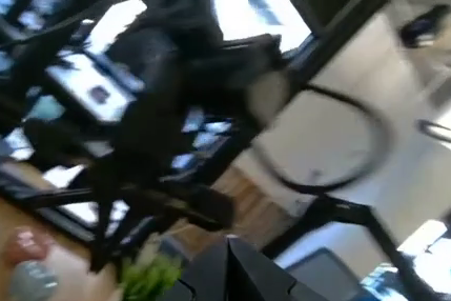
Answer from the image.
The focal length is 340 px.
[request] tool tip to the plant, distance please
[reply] ~404 millimetres
